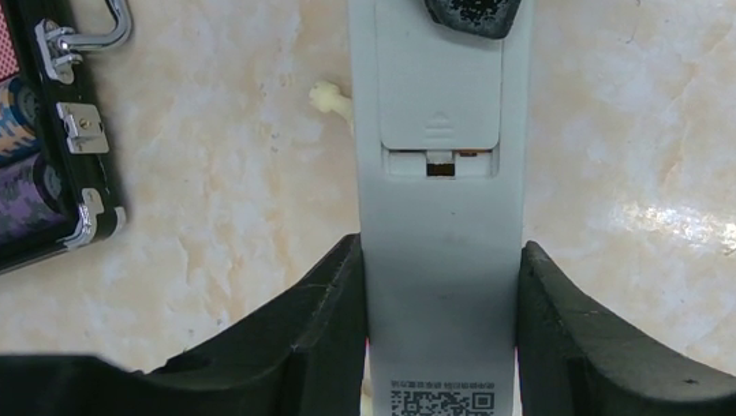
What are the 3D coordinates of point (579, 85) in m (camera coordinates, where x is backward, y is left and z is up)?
(-0.267, -0.100, 0.058)

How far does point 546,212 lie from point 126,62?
253 millimetres

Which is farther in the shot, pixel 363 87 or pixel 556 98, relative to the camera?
pixel 556 98

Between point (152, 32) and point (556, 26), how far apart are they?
226 mm

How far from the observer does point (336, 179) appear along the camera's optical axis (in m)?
0.314

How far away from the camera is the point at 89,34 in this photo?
336 millimetres

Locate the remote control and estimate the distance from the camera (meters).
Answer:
[439, 262], 0.129 meters

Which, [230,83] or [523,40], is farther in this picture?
[230,83]

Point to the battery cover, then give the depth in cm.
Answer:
(441,79), 11.3 cm

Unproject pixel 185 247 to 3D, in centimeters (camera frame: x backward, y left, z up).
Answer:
(-35.0, 10.2, -2.2)

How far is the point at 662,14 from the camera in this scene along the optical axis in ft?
0.825

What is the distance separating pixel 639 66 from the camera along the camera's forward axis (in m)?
0.257

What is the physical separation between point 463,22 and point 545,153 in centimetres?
18.9

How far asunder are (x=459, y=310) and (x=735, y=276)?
0.188 metres

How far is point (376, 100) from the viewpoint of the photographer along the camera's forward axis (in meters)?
0.118

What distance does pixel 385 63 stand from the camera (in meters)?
0.114

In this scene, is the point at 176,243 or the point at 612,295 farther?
the point at 176,243

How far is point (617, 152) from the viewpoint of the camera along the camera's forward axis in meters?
0.264

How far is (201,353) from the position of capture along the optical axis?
83 mm
